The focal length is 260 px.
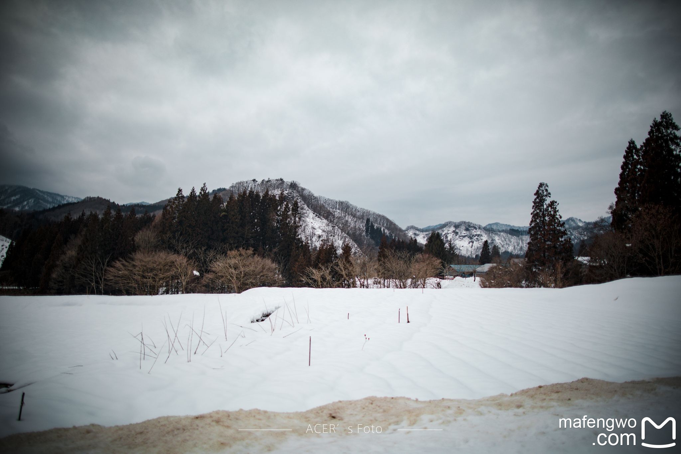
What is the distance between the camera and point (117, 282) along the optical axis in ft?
98.1

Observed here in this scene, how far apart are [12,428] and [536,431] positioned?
4.56 metres

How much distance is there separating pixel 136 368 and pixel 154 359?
61 centimetres

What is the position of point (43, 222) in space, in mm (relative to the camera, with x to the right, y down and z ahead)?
(-84951, -1425, 74312)

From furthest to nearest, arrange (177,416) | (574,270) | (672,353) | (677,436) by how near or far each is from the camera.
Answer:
1. (574,270)
2. (672,353)
3. (177,416)
4. (677,436)

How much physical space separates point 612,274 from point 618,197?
6429 mm

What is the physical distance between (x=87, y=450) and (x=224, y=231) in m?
45.2

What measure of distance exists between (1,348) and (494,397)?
9.74m

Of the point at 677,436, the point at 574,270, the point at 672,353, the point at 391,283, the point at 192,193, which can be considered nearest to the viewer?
the point at 677,436

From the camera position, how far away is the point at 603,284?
40.5ft

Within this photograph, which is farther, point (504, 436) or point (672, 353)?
point (672, 353)

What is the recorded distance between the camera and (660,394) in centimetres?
290

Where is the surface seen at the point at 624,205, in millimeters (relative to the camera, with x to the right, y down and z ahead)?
(22404, -1730, 20516)

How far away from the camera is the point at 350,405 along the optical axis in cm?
316

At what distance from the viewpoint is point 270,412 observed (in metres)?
3.04

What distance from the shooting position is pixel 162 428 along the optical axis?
256 centimetres

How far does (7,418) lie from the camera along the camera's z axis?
2.41 metres

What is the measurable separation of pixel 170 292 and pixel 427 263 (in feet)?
96.7

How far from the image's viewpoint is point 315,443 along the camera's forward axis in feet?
7.55

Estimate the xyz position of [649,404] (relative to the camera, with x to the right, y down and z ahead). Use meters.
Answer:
(3.08, 1.78, 2.60)

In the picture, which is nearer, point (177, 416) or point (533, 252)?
point (177, 416)

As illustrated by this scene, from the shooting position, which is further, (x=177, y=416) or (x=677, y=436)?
(x=177, y=416)

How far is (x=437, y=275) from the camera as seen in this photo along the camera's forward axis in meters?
49.2
